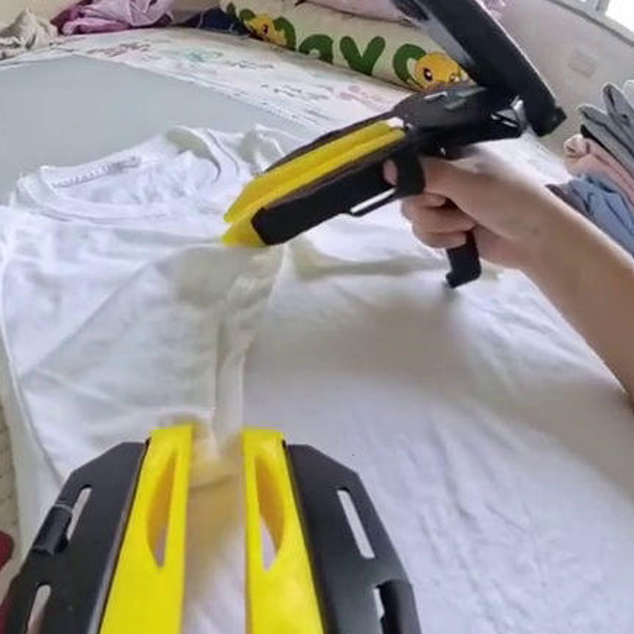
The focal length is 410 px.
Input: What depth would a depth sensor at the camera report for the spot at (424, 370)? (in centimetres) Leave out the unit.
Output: 27.4
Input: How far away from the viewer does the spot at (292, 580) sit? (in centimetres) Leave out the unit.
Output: 6.7
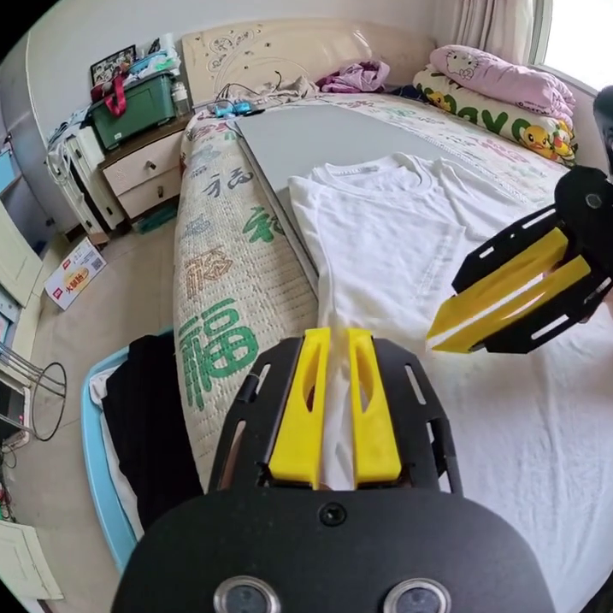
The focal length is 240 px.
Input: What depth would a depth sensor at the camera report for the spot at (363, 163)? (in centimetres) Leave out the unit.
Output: 42.5
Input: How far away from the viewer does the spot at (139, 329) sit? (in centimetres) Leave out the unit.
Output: 101.0
